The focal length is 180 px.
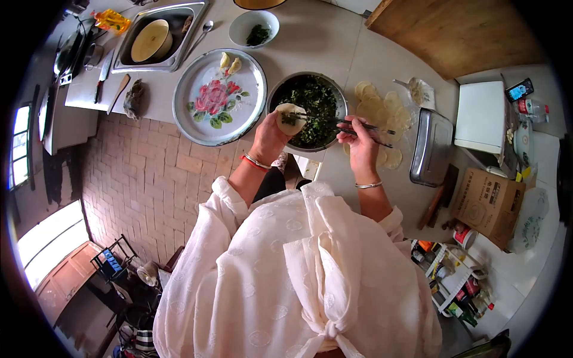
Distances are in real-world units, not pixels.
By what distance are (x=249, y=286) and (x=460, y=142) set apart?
85.3 cm

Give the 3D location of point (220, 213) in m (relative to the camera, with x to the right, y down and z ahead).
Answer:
(-0.144, 0.069, 0.350)

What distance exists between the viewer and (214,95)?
501mm

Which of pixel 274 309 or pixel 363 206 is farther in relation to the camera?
pixel 363 206

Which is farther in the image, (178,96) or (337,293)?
(178,96)

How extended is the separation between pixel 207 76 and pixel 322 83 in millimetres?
365

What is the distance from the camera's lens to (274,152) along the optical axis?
0.41 metres

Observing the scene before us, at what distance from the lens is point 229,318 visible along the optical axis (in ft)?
0.46

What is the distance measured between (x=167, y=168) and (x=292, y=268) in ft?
5.00

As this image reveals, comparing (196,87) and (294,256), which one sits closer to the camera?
(294,256)

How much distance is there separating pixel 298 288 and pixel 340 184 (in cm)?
45.1

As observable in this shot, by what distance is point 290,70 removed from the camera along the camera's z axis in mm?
490

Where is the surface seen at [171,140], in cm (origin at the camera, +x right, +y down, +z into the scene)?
(-95.9, -31.2, 121.3)

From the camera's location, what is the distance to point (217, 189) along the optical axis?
35.9 centimetres

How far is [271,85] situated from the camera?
18.95 inches

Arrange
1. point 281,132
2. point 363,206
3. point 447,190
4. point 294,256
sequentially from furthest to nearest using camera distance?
1. point 447,190
2. point 281,132
3. point 363,206
4. point 294,256

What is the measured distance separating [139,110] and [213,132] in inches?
14.03

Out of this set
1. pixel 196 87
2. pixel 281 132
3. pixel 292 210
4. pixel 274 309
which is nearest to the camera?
pixel 274 309

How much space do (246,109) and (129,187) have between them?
1.72 meters

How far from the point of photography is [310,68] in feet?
1.62

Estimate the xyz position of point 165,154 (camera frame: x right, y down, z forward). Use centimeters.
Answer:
(-104.6, -20.8, 124.8)

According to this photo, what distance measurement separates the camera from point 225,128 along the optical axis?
1.730 feet

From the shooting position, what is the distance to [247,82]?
0.50m
